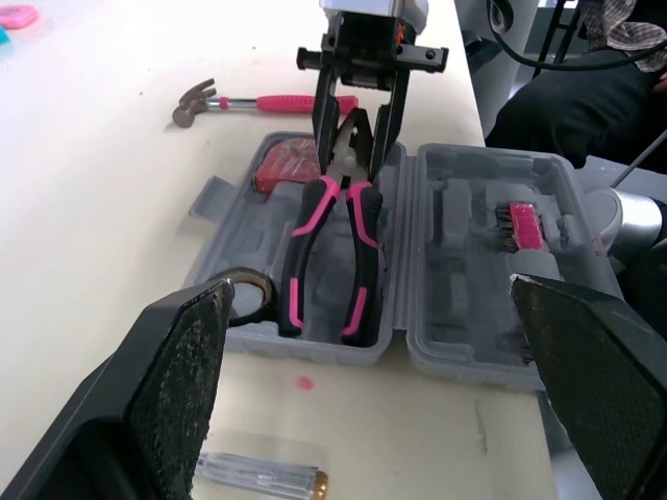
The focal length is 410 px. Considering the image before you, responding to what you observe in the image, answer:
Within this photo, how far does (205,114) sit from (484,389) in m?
0.347

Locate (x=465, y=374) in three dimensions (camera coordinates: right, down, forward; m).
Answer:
(0.062, 0.060, 0.200)

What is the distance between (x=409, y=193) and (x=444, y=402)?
14.1 cm

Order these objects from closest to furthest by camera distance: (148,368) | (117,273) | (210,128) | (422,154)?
(148,368) → (117,273) → (422,154) → (210,128)

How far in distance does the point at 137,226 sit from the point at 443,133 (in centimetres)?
26.8

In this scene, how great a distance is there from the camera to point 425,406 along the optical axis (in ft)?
0.677

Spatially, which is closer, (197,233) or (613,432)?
(613,432)

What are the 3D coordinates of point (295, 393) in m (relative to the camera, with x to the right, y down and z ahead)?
(-0.022, 0.072, 0.211)

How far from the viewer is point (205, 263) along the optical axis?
0.830 feet

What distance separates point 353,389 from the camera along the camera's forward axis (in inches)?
8.36

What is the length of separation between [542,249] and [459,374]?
106 millimetres

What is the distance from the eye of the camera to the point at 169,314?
0.071 meters

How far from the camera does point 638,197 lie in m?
0.436

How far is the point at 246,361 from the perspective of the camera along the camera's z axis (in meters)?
0.222

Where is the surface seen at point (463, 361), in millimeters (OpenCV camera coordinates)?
(61, 53, 199)

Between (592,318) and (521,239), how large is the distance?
20.5cm

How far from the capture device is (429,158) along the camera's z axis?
0.324m

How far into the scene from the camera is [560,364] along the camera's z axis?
0.272ft

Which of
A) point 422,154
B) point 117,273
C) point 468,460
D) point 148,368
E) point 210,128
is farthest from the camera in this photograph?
point 210,128

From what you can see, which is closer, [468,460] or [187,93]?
[468,460]

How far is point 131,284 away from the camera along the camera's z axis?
0.259 m

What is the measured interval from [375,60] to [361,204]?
8.4 centimetres

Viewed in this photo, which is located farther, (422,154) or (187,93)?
(187,93)
